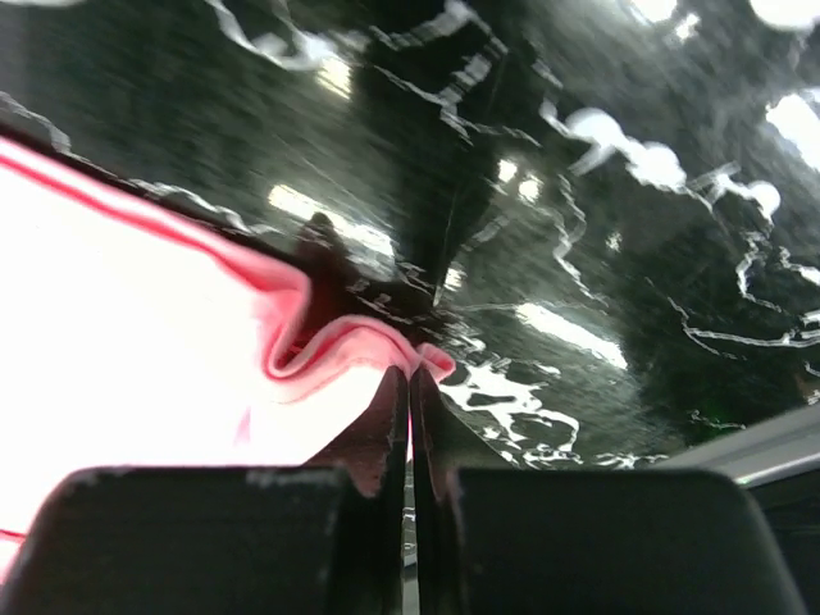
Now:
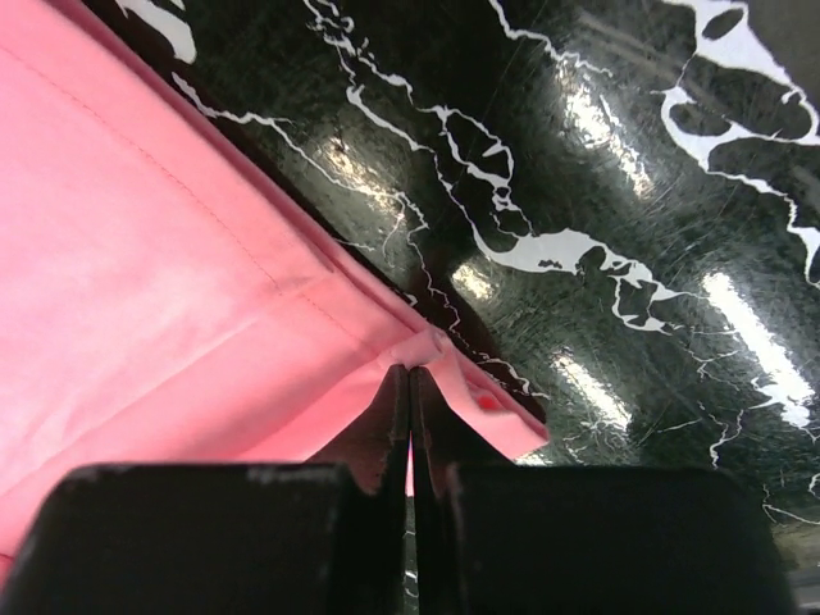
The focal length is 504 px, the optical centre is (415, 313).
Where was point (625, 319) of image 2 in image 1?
[271, 54]
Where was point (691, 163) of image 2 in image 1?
out of view
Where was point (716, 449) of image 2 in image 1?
[568, 257]
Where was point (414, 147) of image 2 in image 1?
out of view
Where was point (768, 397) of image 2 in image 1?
[594, 145]
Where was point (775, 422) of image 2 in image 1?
[632, 188]
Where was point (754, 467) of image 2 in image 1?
[640, 275]
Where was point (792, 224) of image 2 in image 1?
out of view
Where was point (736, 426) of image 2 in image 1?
[574, 211]
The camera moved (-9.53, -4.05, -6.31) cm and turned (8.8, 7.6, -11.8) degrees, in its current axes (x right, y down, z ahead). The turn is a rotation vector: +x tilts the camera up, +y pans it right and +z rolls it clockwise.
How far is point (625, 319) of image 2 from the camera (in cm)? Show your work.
In image 1: (271, 54)
Lens distortion: small
Without the rotation = (271, 54) rotated by (-8.8, -7.6, 11.8) degrees = (256, 108)
Shift in x = 256 - 625 = -369 px
Pixels from centre = 256 - 415 = -159 px
Depth = (focal length * move right - pixels from centre * move ahead) / shift = (504 * (-9.53) - (-159) * (-6.31)) / (-369) = (-4803.12 - 1003.29) / (-369) = -5806.41 / (-369) = 15.7 cm
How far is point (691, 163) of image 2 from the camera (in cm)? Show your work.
In image 1: out of view, so can't triangulate
Depth ~ 12.3 cm
